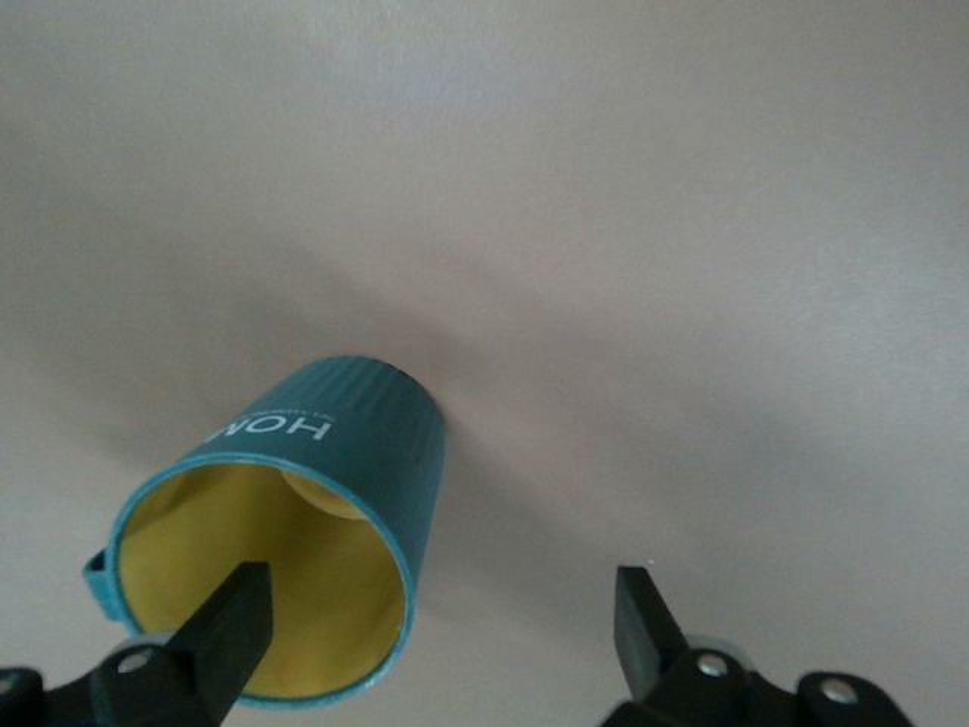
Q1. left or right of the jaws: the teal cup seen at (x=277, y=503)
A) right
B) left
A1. B

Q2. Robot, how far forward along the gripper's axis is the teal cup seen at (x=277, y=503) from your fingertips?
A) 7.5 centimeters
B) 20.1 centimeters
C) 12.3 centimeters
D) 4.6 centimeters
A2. A

